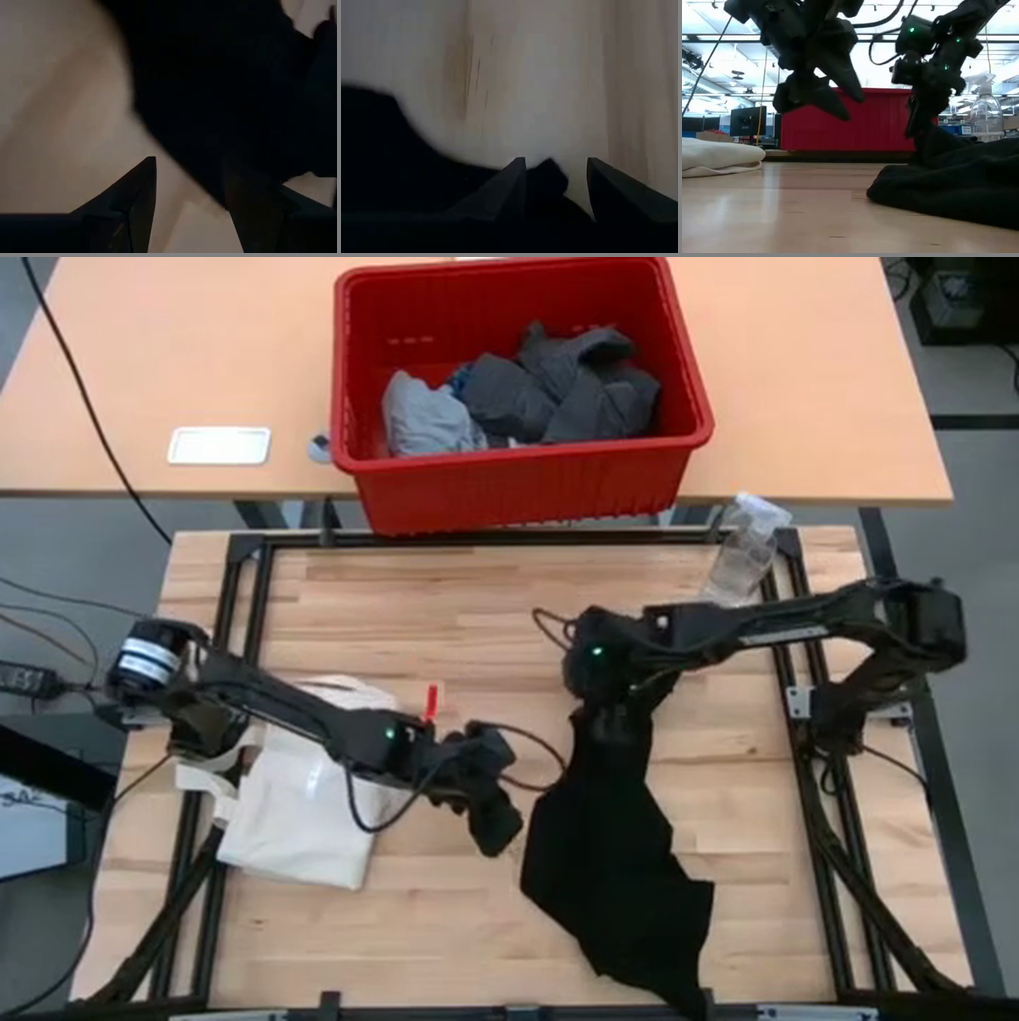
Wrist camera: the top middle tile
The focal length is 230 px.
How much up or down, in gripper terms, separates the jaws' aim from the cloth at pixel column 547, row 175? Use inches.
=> The cloth at pixel column 547, row 175 is 1.6 inches down.
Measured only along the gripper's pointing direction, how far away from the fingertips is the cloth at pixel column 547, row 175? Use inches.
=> 2.1 inches or so.
